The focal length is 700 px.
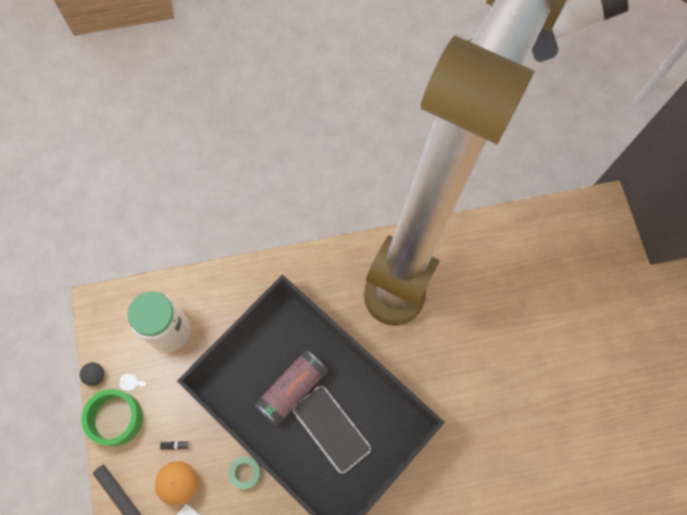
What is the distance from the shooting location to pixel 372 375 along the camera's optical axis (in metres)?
1.275

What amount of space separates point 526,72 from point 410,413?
704mm

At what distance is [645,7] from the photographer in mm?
2311

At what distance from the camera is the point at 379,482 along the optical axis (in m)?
1.219

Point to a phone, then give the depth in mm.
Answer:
(332, 429), 1236 mm

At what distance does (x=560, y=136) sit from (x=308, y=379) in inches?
52.02

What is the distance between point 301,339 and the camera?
129.2 centimetres

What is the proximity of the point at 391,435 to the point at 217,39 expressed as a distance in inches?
59.27

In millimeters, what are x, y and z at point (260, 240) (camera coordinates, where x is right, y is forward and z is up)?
(-242, 2043, 49)

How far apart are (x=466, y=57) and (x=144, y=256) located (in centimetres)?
148.2

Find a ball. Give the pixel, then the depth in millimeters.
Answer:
(91,374), 1228 millimeters

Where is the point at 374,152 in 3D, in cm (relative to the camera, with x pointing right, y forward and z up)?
(9.3, 213.5, 31.7)

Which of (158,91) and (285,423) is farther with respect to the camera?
(158,91)

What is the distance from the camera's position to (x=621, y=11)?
1171 mm

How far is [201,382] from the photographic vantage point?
4.150 feet

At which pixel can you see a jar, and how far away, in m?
(159, 322), 1.148 m

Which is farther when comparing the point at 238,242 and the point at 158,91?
the point at 158,91

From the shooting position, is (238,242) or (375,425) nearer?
(375,425)

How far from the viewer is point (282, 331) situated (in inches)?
51.02

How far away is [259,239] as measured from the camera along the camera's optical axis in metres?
2.044
